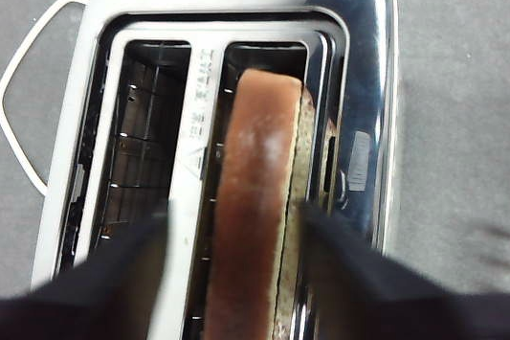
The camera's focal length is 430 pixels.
end effector lateral offset to the toaster at (199,6): Left 1.7 cm
the toaster at (199,6) approach depth from the jaw tips: 9.7 cm
